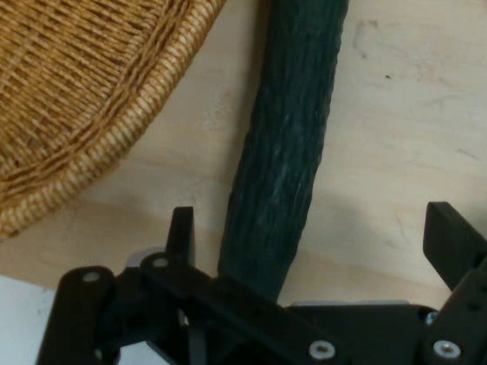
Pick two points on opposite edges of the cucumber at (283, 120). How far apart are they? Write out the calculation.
Real span: about 3.3 cm
Endpoints: (252, 114), (325, 129)
Apparent span = sqrt((325 - 252)^2 + (129 - 114)^2) = 75 px
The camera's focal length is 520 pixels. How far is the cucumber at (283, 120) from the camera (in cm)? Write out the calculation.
Depth = focal length * real span / apparent span = 520 * 3.3 / 75 = 22.9 cm
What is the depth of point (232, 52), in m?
0.272
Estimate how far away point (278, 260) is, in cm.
21.6
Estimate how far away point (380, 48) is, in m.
0.268
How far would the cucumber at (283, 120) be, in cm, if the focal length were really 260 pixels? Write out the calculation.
Depth = focal length * real span / apparent span = 260 * 3.3 / 75 = 11.4 cm
